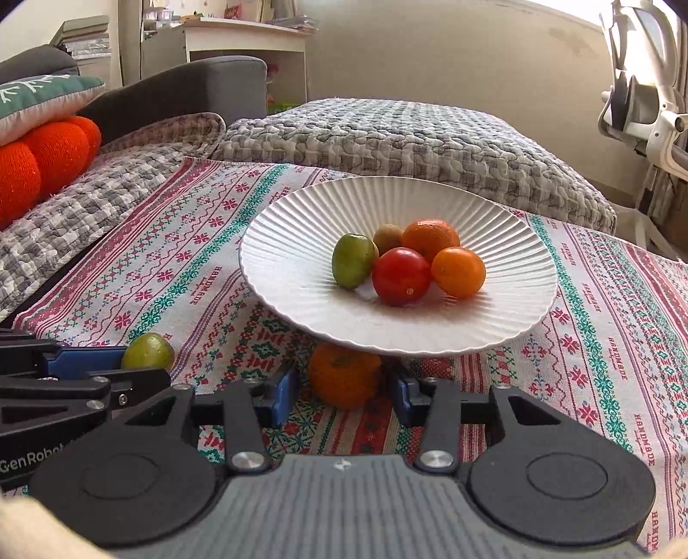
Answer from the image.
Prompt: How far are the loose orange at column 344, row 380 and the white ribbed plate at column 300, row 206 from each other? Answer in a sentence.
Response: The straight-line distance between the loose orange at column 344, row 380 and the white ribbed plate at column 300, row 206 is 0.160 m.

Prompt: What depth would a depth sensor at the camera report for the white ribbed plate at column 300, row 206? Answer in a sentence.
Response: The camera sees the white ribbed plate at column 300, row 206 at a depth of 0.253 m.

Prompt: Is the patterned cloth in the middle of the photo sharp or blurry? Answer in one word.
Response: Sharp

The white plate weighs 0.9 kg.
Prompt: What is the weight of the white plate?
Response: 0.9 kg

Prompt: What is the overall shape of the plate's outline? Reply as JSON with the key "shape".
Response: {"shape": "round"}

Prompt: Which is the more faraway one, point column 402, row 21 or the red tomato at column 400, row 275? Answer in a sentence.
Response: Ranking point column 402, row 21 and the red tomato at column 400, row 275 by depth, the farther comes out as point column 402, row 21.

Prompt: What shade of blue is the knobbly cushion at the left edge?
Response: It's not blue; it's orange-red.

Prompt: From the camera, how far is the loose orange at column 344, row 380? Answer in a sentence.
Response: In this image, the depth of the loose orange at column 344, row 380 is roughly 0.142 m.

